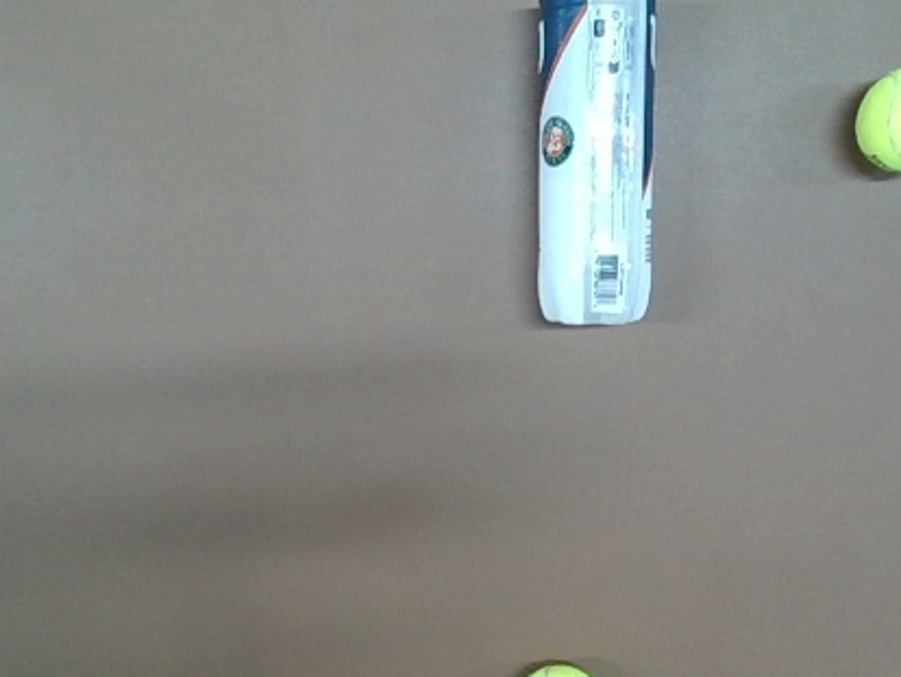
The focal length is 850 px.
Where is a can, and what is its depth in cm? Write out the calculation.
Location: (599, 144)
Opposite edges: (537, 148), (652, 149)
Span in the image = √((652 − 537)² + (149 − 148)²) = 115 px
Physical span ≈ 7.4 cm
Distance = focal length × physical span ÷ span in the image = 850 × 7.4 ÷ 115 = 54.7 cm
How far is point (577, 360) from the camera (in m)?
0.620
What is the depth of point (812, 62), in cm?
56.6
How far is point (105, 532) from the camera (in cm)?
66.0
